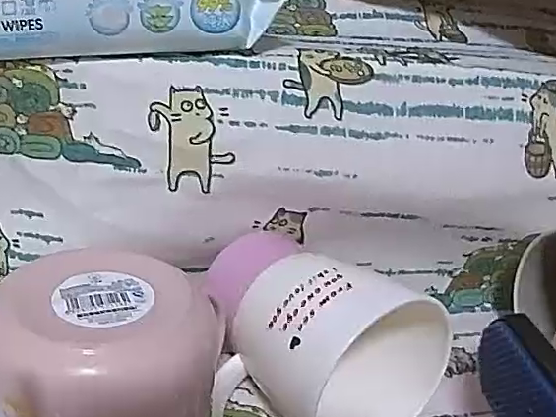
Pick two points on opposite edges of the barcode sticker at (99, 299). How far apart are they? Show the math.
Actual span ≈ 3.5 cm
Edges: (51, 299), (154, 299)
Span in pixels = 154 − 51 = 103 px
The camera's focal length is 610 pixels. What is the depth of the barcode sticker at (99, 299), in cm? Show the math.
Distance from the camera = focal length × actual span ÷ span in pixels = 610 × 3.5 ÷ 103 = 20.7 cm
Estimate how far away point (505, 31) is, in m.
0.387
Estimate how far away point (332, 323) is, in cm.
22.1
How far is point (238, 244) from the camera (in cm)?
29.9
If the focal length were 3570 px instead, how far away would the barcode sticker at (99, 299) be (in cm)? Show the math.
Distance from the camera = focal length × actual span ÷ span in pixels = 3570 × 3.5 ÷ 103 = 121.3 cm
